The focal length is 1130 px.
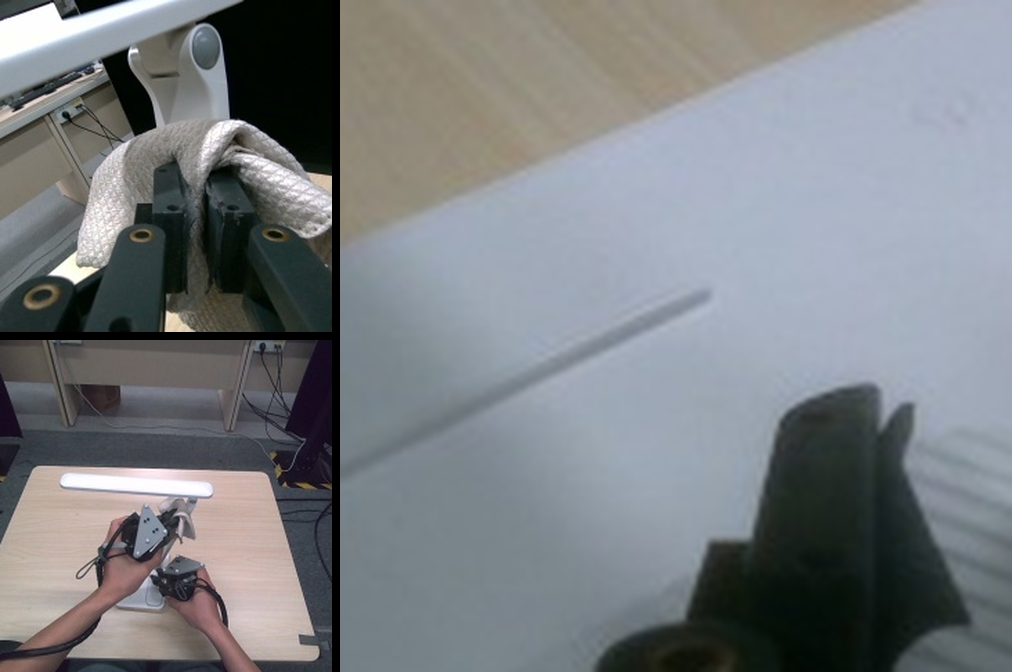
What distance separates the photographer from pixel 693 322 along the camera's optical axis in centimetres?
14.7

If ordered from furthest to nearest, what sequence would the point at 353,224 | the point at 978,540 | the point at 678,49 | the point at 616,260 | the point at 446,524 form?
1. the point at 678,49
2. the point at 353,224
3. the point at 616,260
4. the point at 446,524
5. the point at 978,540

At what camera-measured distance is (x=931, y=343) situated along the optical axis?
0.139 metres

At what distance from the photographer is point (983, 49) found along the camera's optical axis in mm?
179

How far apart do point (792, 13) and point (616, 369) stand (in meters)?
0.101

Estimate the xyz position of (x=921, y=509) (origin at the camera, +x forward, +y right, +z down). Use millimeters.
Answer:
(106, 24, 17)

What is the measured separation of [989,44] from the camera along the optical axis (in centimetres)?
18.0

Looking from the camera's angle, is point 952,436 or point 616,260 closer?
point 952,436

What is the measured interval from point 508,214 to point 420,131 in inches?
1.78

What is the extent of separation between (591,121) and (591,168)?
0.031 metres

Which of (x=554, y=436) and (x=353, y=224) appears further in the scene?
(x=353, y=224)

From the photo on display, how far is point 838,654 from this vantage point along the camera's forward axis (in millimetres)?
71

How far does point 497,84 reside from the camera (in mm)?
210

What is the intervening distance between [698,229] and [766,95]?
1.22 inches

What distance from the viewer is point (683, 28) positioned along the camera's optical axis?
0.216 m

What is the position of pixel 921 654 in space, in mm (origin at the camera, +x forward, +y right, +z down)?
(104, 24, 31)

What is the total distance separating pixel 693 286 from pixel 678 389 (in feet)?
0.058

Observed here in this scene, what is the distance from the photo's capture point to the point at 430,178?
0.642 feet

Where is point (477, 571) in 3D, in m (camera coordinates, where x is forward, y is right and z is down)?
(0.127, -0.021, 0.026)

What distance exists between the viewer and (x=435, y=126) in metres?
0.204

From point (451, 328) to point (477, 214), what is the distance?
22 millimetres

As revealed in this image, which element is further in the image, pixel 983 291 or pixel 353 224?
pixel 353 224

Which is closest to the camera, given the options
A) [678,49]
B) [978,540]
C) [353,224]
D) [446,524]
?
[978,540]
